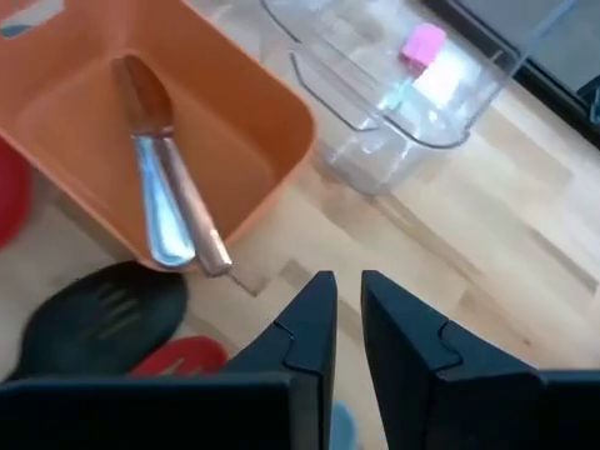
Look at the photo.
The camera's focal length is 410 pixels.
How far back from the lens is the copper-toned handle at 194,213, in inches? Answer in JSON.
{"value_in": 9.0}
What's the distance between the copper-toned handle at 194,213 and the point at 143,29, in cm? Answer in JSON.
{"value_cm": 19.0}
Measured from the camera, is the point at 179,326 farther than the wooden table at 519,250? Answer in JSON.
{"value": false}
